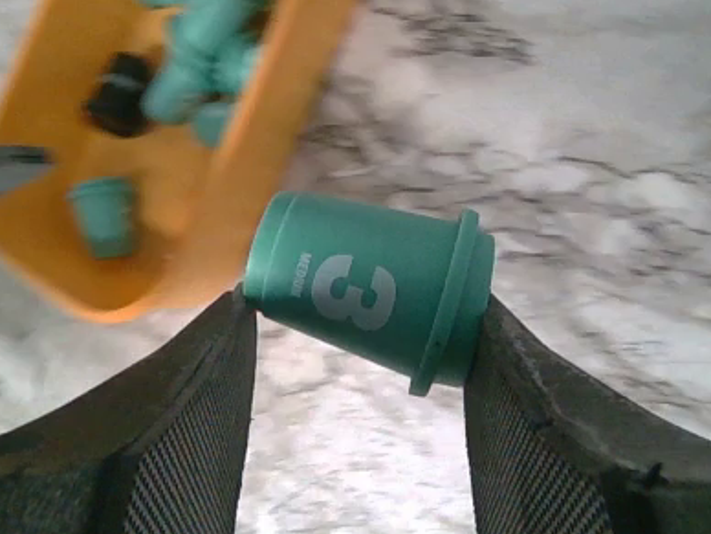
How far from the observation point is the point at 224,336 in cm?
11.5

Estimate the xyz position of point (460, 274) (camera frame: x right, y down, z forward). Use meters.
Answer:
(0.018, 0.001, 0.121)

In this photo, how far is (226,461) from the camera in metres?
0.116

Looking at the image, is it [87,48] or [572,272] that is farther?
[87,48]

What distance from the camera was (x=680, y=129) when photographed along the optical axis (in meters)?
0.290

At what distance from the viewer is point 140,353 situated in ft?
1.337

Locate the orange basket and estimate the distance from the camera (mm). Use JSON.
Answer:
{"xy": [277, 120], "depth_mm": 340}

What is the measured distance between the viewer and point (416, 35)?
352mm

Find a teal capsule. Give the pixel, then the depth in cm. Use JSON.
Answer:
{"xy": [367, 287], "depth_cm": 12.4}

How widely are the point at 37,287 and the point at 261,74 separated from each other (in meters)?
0.153

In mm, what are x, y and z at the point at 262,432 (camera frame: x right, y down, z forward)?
(-46, 82, 365)

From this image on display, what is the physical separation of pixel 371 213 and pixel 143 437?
0.217 ft

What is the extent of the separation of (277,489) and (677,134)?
24.5 cm

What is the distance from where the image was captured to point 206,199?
0.315m

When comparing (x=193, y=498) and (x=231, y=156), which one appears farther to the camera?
(x=231, y=156)

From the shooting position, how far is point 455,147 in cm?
33.5

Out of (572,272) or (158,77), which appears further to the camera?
(158,77)

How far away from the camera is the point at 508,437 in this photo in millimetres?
97

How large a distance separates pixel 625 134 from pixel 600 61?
36 mm
